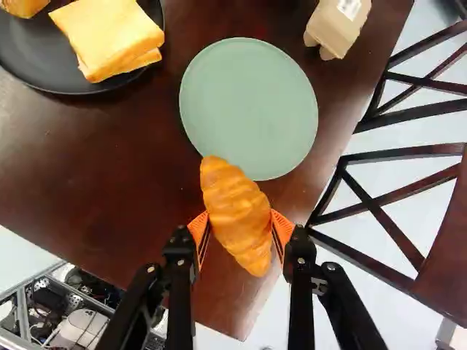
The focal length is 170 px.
Confirm or deny: the croissant near x=230, y=194 is wider than 12 cm.
[1] Yes [2] No
=> [2] No
Using depth, how far is the green plate near x=247, y=102 from the croissant near x=230, y=194?
[1] 22 cm [2] 36 cm [3] 13 cm
=> [1] 22 cm
From end to end, how long is the croissant near x=230, y=194?
[1] 47 cm [2] 25 cm [3] 13 cm [4] 89 cm
=> [3] 13 cm
Which of the green plate near x=247, y=102 and the croissant near x=230, y=194 is at the front, depth-wise?
[1] the green plate [2] the croissant
=> [2] the croissant
Estimate how far from the lens the black dish near x=68, y=86 is.
[1] 24 cm [2] 50 cm [3] 12 cm
=> [1] 24 cm
